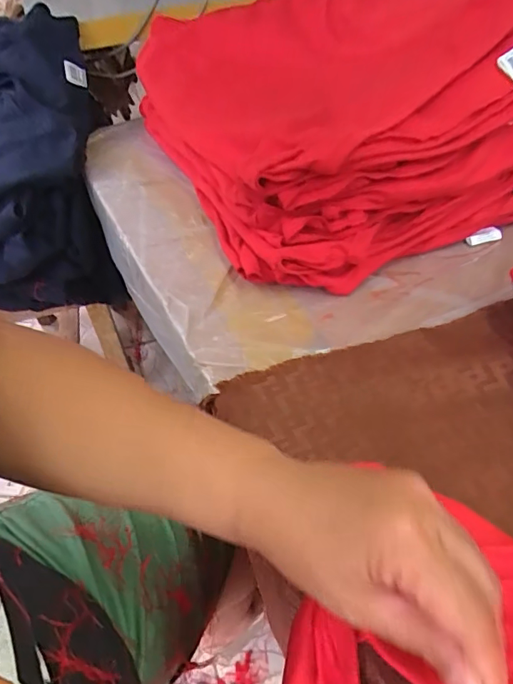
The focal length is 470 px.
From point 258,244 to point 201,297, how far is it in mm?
72

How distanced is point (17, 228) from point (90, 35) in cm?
35.1

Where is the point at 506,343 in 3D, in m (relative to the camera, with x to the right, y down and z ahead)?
(0.201, 0.002, 0.374)

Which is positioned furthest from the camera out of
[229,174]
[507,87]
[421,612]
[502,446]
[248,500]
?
[229,174]

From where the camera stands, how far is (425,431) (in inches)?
12.85

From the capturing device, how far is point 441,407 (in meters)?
0.341

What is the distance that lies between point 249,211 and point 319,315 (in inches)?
4.99

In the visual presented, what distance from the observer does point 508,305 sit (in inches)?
15.87

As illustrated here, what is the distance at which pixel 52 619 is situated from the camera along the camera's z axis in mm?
275

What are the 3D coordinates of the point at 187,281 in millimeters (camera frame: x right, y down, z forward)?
(-65, -57, 449)

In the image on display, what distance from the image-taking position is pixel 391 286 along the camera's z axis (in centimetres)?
44.2

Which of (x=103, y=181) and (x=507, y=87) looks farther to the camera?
(x=103, y=181)

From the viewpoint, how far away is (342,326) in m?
0.405

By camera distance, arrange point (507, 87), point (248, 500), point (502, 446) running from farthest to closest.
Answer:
point (507, 87)
point (502, 446)
point (248, 500)

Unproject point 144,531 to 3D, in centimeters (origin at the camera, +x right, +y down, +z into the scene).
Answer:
(-10.1, 17.2, 40.9)

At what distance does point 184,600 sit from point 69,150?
0.551 m

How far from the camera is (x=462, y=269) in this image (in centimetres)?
45.3

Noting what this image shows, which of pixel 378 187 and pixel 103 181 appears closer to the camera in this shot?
pixel 378 187

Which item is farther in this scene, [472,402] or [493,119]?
[493,119]

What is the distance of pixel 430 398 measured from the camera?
1.130 ft

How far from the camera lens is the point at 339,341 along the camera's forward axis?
0.388 meters

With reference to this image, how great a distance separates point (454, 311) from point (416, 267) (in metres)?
0.067

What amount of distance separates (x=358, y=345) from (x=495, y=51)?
0.294 m
